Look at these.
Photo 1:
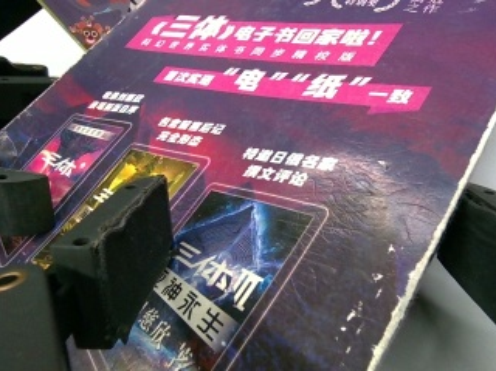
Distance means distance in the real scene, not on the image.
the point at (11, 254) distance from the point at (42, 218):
1.7 centimetres
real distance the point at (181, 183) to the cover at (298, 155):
3.7 centimetres
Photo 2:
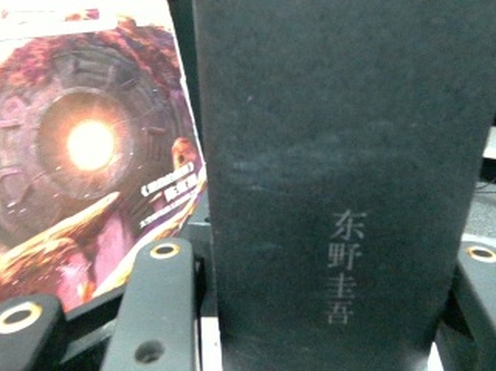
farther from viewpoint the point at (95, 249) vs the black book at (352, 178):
the point at (95, 249)
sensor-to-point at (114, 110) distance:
17.2 centimetres
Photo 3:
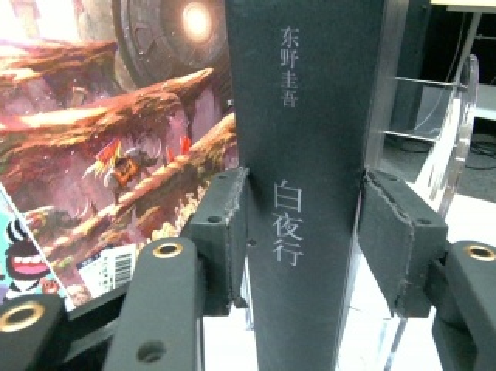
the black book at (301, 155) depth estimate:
9.4 centimetres
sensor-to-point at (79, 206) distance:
16.7 centimetres
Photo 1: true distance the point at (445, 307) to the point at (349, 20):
10.5 centimetres
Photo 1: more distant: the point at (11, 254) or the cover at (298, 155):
the point at (11, 254)
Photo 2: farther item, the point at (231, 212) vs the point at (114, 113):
the point at (114, 113)
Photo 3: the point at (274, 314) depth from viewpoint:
14.7 centimetres
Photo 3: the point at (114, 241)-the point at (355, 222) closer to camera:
the point at (355, 222)
